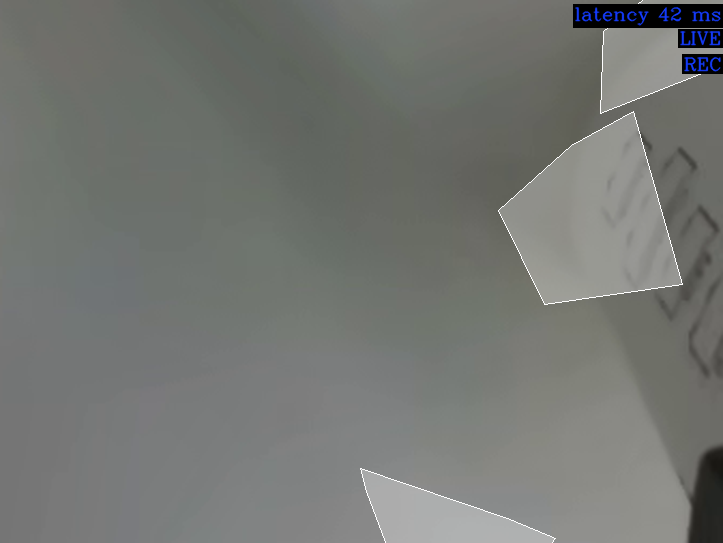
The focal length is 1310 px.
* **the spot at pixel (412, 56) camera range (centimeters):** 23.0
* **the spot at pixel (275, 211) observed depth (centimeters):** 23.3
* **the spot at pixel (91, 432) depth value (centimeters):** 23.8
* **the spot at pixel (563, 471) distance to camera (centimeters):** 25.6
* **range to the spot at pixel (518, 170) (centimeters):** 23.8
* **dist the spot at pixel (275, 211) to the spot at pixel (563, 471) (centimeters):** 7.6
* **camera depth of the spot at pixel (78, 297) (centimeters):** 23.1
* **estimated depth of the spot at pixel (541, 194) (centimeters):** 24.0
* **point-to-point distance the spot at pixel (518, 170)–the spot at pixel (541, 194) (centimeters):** 0.6
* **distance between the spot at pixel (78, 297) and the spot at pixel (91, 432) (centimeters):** 2.6
